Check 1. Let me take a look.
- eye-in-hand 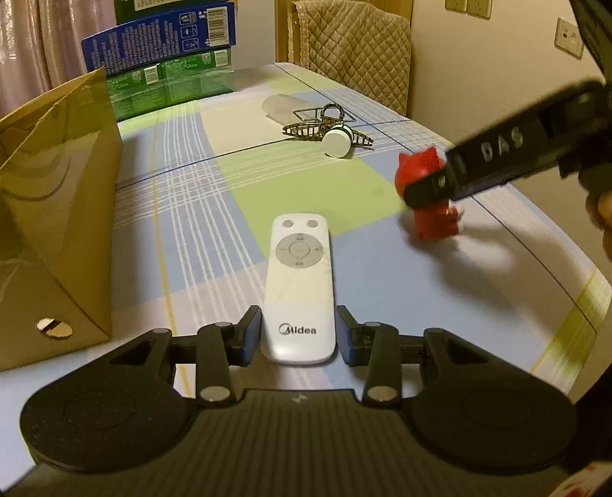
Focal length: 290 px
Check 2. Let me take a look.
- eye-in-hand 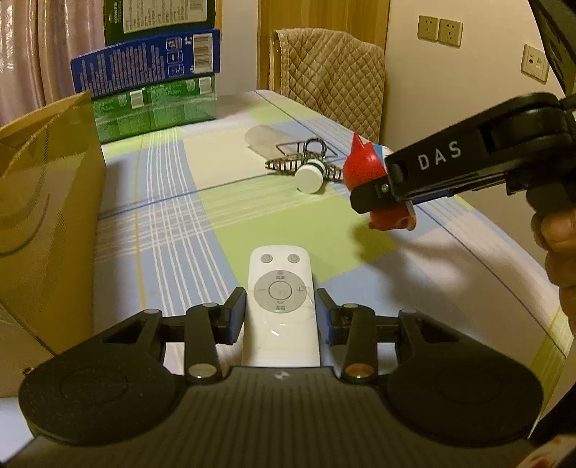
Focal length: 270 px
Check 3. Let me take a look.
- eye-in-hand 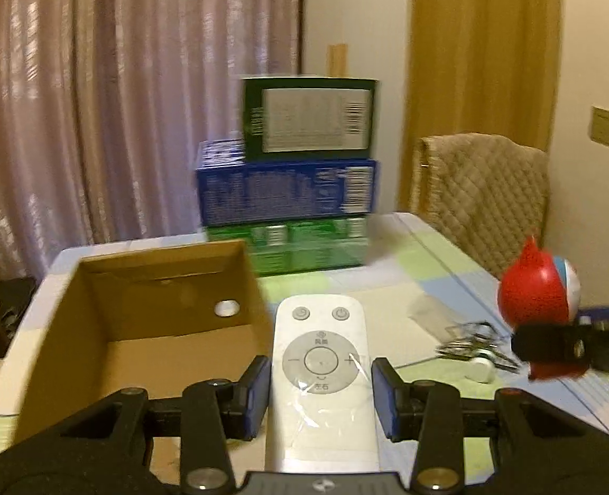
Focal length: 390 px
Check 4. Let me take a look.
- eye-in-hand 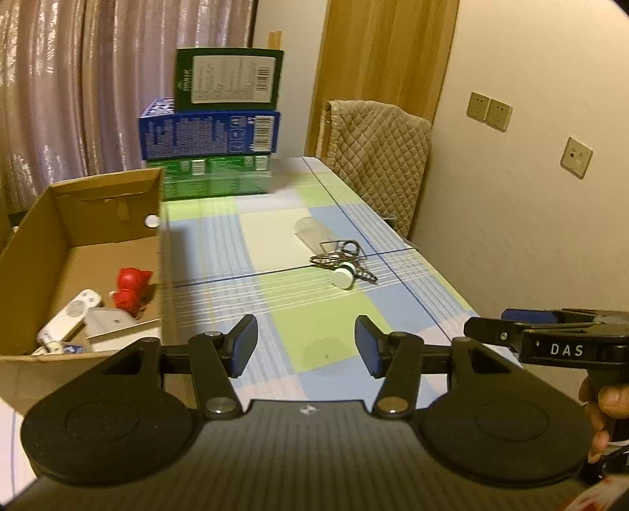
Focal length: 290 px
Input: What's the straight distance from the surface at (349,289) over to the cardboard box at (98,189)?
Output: It's about 43.1 cm.
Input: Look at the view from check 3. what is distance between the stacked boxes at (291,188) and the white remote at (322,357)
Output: Close to 46.0 cm.
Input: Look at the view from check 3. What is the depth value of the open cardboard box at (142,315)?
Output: The camera is 47.9 cm from the open cardboard box at (142,315).
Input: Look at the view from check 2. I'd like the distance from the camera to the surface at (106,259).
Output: 21.3 cm.
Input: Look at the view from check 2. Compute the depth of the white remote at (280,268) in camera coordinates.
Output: Estimated at 16.6 cm.
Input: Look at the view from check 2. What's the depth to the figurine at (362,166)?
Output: 17.7 cm from the camera.
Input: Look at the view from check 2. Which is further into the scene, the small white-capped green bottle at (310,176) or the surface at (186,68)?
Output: My answer is the surface at (186,68).
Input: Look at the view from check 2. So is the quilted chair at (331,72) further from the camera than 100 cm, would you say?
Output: no
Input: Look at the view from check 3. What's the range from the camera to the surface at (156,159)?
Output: The depth is 150.2 cm.
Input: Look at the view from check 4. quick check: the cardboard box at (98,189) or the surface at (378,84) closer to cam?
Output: The cardboard box at (98,189) is in front.
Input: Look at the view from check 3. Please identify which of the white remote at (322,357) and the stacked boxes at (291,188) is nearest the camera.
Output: Going with the white remote.
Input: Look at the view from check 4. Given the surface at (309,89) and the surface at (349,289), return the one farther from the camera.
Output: My answer is the surface at (309,89).
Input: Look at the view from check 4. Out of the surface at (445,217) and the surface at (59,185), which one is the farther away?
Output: The surface at (445,217) is the farther one.
